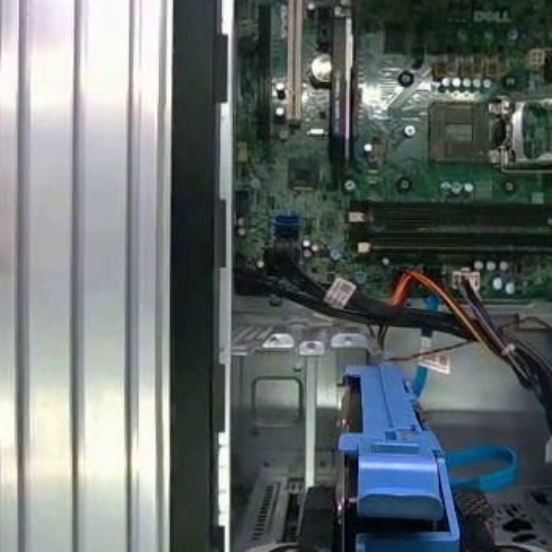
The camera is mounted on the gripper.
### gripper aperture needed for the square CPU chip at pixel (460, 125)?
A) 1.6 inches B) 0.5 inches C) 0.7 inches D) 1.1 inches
A)

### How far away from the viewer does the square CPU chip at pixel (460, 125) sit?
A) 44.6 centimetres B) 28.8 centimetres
A)

